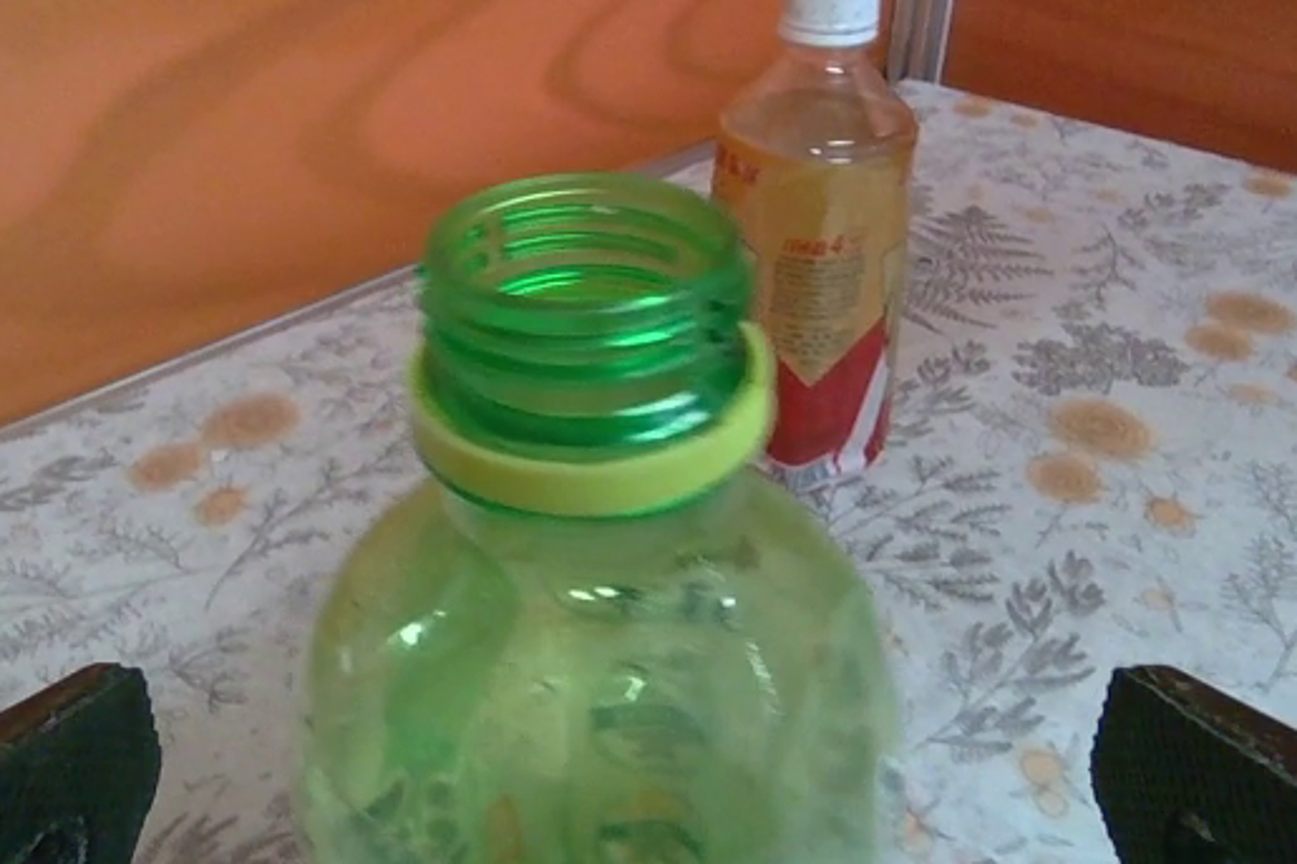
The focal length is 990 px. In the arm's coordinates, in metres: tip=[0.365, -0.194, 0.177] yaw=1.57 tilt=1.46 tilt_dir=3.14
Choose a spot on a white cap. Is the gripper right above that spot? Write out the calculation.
White cap: pixel (832, 1)
Going straight down, the gripper lands at: (623, 716)
Offset right in the image ≈ 0.066 m
Offset up in the image ≈ 0.245 m
Image right, in the arm's axes = (cos(yaw), sin(yaw)) = (cos(1.57), sin(1.57)) = (0.001, 1.000)
Image up, in the arm's axes = (-sin(yaw), cos(yaw)) = (-1.000, 0.001)
Move = offset right × image right + offset up × image up = 0.066 × (0.001, 1.000) + 0.245 × (-1.000, 0.001) = (-0.245, 0.066) m
Goal = tip + move = (0.365, -0.194) + (-0.245, 0.066) = (0.120, -0.128) m
Length of the move = √((-0.245)² + 0.066²) = 0.254 m
Lined up (within 0.02 m)? 0.254 ≥ 0.02, so no
